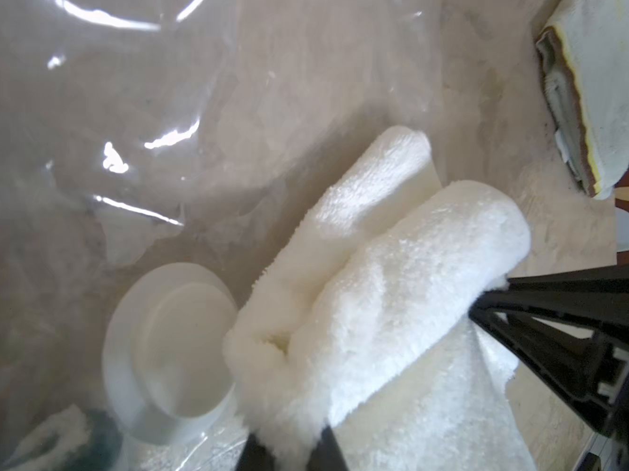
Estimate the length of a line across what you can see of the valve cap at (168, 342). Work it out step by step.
Physical size ≈ 6.7 cm
Opposite edges: (166, 444), (171, 264)
Size in pixels = √((171 - 166)² + (444 - 264)²) = 180 px
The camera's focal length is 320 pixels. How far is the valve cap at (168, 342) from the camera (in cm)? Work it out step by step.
Distance from the camera = focal length × physical size / size in pixels = 320 × 6.7 / 180 = 11.9 cm
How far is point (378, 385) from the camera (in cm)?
11.0
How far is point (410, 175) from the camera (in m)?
0.154
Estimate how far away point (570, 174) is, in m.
0.327
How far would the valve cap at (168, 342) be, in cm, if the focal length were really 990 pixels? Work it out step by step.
Distance from the camera = focal length × physical size / size in pixels = 990 × 6.7 / 180 = 36.9 cm
